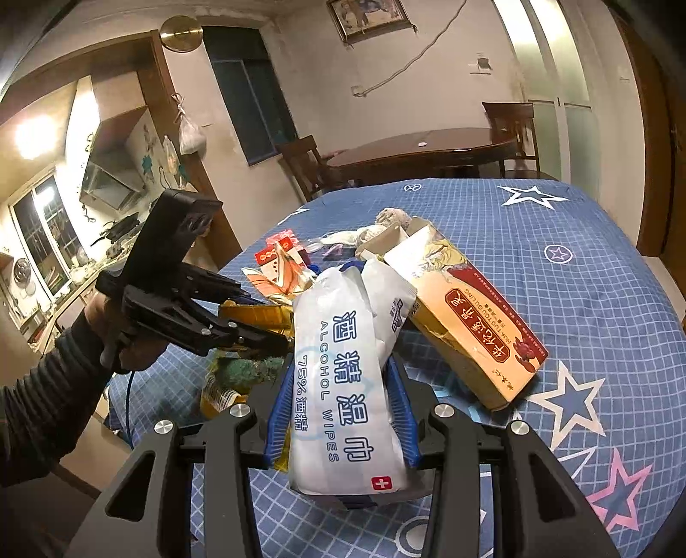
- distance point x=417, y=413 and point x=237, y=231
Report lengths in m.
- 1.976 m
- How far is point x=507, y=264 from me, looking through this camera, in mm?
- 278 mm
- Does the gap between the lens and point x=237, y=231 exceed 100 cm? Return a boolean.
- true
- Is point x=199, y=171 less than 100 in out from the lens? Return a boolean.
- true
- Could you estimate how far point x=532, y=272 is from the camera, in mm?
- 251 mm
